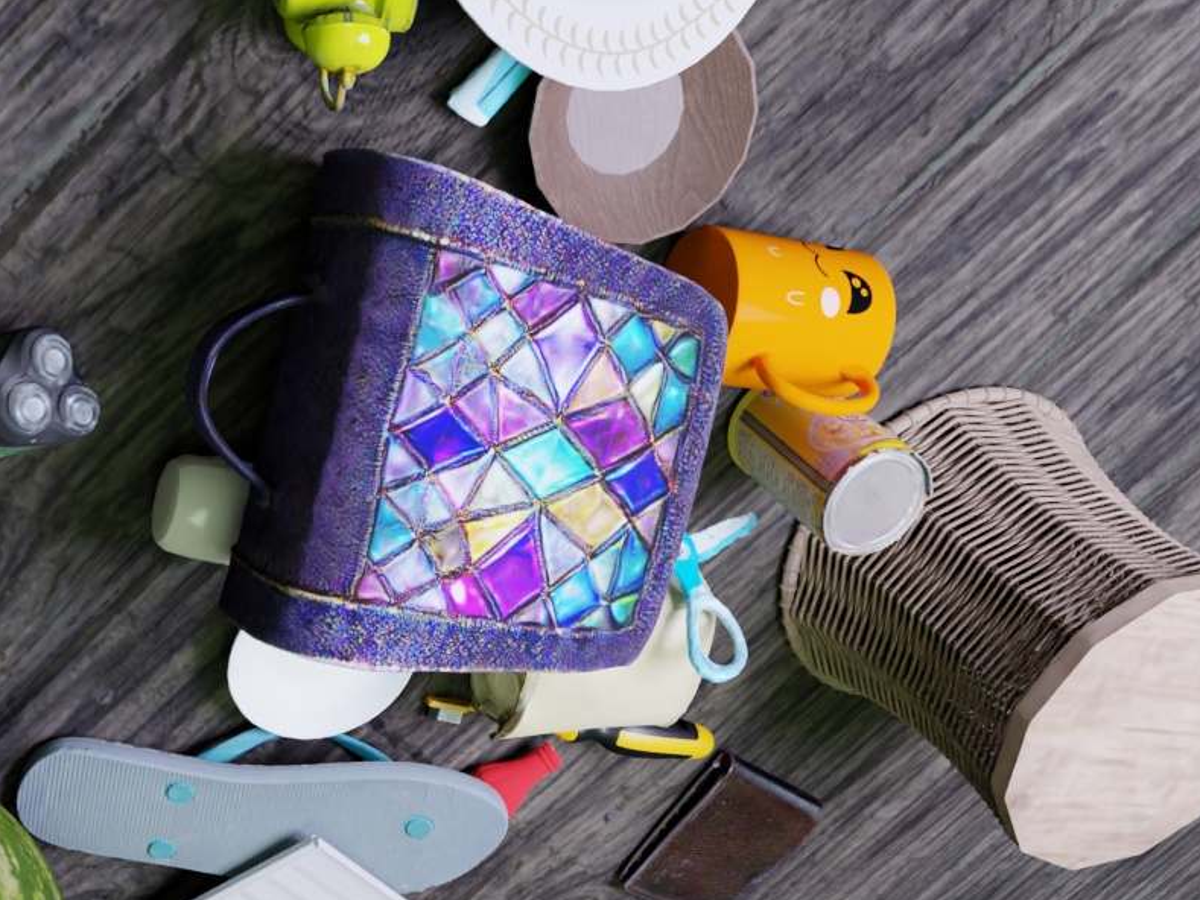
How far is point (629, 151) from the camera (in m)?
0.646
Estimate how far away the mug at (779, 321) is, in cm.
70.3
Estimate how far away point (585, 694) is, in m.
0.745
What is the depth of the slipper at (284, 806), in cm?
78.6
